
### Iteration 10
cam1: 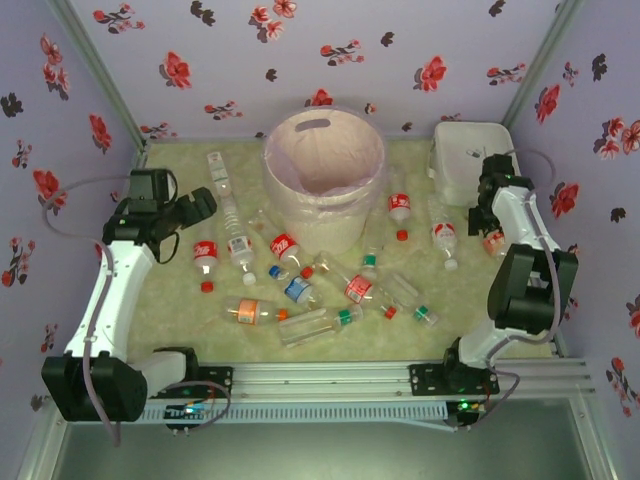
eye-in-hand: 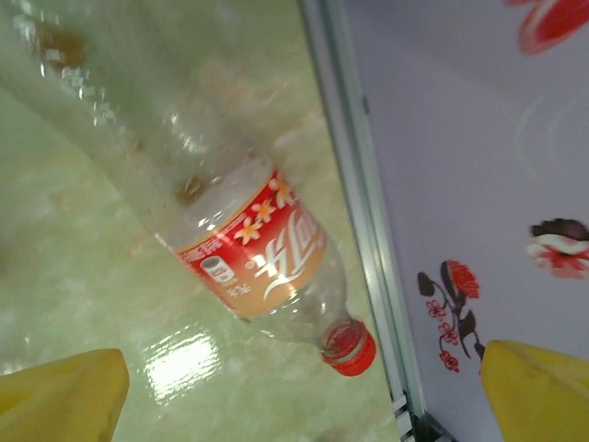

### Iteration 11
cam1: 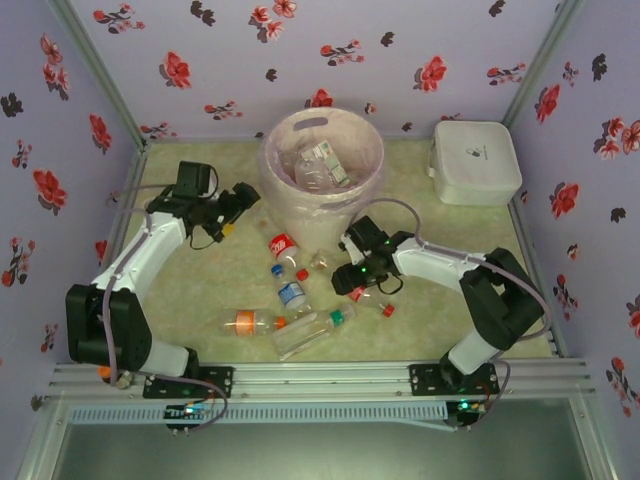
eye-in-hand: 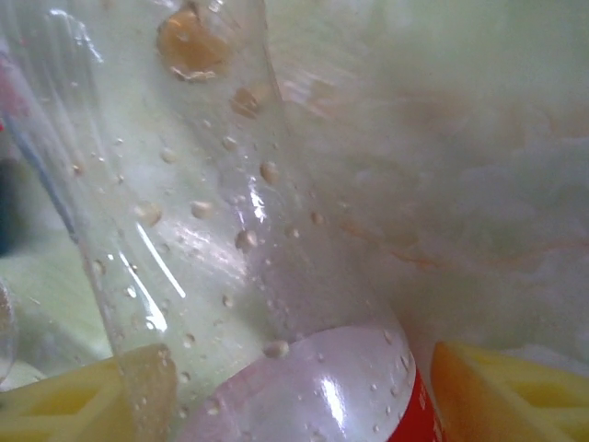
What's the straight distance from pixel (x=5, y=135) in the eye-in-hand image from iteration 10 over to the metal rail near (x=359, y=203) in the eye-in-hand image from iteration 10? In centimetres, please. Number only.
20.9
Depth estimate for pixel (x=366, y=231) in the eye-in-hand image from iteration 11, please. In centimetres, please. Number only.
10.2
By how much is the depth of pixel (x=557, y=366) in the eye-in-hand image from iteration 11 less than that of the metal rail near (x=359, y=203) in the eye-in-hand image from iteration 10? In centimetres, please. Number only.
17.5
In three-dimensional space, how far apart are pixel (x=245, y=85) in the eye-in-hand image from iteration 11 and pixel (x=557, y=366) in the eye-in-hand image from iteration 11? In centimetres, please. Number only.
11.3
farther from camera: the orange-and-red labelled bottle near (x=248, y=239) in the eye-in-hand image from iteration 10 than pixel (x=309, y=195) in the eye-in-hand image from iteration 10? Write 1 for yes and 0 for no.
0
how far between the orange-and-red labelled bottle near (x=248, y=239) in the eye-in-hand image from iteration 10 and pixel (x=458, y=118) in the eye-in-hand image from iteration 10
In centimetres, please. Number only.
15.5
